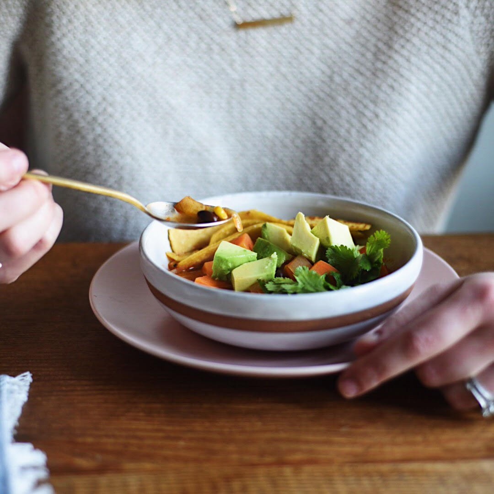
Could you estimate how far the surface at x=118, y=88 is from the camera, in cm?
~65.4 cm.
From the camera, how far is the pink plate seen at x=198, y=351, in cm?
~42.8 cm.
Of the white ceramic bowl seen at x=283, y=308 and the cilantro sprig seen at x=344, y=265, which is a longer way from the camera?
The cilantro sprig.
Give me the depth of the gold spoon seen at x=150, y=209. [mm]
~488 mm.
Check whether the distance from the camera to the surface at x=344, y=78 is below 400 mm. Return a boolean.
False
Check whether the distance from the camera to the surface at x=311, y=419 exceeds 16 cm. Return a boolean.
True
